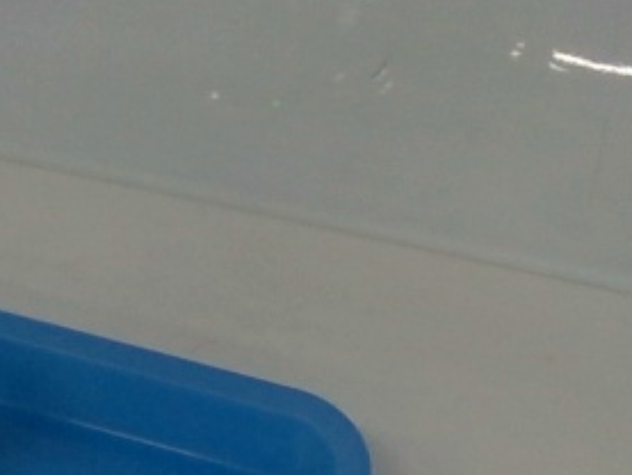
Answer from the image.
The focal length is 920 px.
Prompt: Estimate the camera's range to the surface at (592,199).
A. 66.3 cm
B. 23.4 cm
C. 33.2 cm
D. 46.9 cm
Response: D.

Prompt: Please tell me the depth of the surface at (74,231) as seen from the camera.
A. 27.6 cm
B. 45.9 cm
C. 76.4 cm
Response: B.

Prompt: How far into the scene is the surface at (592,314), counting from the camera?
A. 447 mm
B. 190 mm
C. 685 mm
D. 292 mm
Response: A.

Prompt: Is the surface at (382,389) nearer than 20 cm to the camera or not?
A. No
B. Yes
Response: A.

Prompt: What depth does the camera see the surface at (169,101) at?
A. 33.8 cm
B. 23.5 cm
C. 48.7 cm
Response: C.

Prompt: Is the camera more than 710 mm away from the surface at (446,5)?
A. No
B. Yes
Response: A.

